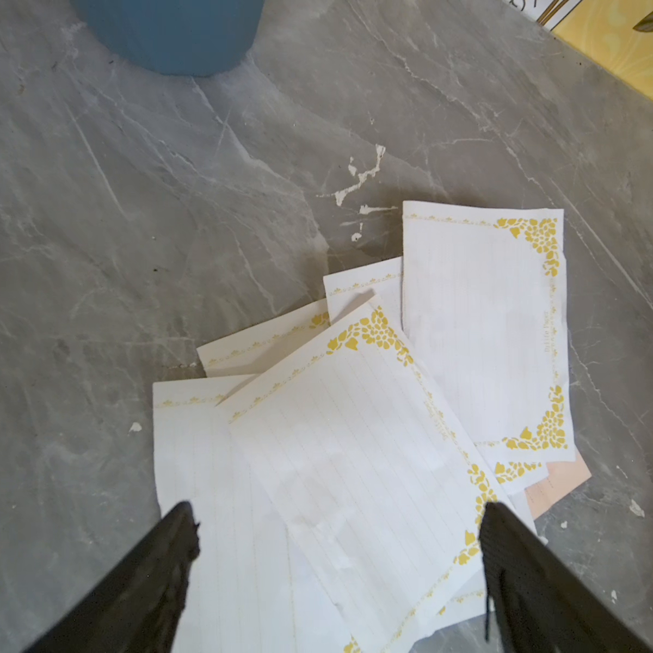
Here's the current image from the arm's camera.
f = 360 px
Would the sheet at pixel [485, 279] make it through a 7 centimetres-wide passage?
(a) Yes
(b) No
(b) No
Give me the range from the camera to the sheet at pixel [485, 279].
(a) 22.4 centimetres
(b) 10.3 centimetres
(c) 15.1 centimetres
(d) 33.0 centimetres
(a) 22.4 centimetres
